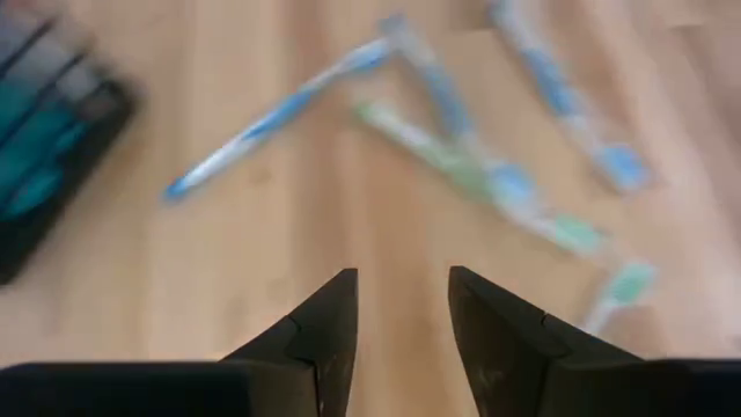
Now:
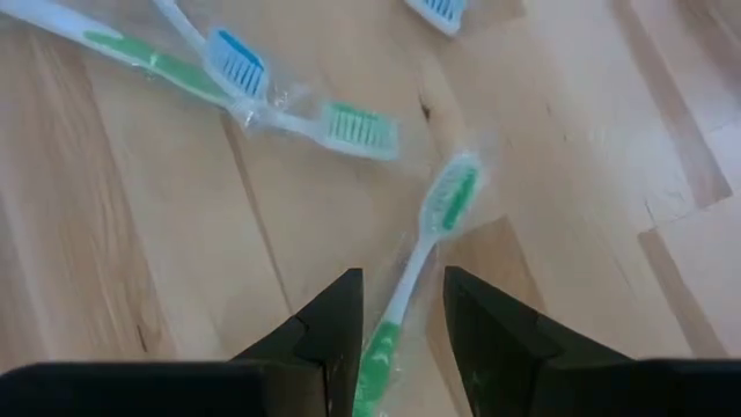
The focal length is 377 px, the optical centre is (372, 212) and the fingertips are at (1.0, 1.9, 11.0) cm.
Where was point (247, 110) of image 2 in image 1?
[515, 209]
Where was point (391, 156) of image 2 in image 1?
[591, 253]
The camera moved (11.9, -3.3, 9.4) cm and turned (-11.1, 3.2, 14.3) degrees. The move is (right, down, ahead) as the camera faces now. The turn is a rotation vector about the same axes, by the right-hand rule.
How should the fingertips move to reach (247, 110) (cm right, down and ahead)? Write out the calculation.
In image 1: (515, 209)
Lens distortion: small
Corrected for the turn = (515, 209) rotated by (11.1, -3.2, -14.3) degrees = (481, 103)
Parallax in x = 481 - 247 = 234 px
Pixels from centre = 481 - 372 = 109 px
Depth = (focal length * move right - pixels from centre * move ahead) / parallax = (377 * 11.9 - 109 * 9.4) / 234 = (4486.3 - 1024.6) / 234 = 3461.7 / 234 = 14.8 cm
Right of the camera = (x - centre x) * depth / focal length = (247 - 372) * 14.8 / 377 = -4.9 cm
Down from the camera = (y - centre y) * depth / focal length = (110 - 212) * 14.8 / 377 = -4.0 cm
Offset = (right, down, depth) - fingertips = (-4.9, -4.0, 14.8) - (1.0, 1.9, 11.0) = (-5.9, -5.9, 3.8) cm
Between the fingers? no
